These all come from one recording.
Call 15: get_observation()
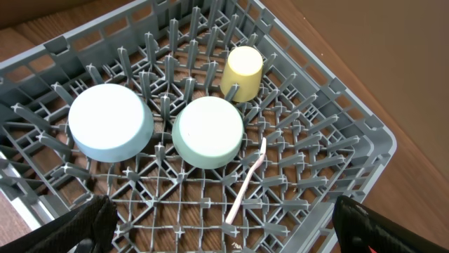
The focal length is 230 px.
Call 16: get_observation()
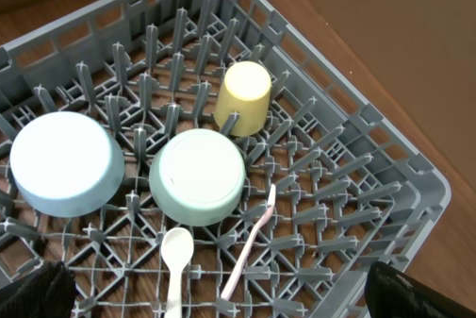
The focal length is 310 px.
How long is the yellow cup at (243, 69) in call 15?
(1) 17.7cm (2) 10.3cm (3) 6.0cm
(2)
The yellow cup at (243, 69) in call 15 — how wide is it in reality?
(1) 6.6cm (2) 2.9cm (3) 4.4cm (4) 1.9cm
(1)
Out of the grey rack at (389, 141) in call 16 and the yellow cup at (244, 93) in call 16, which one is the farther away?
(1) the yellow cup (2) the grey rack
(2)
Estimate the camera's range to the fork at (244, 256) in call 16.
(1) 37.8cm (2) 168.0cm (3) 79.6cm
(1)
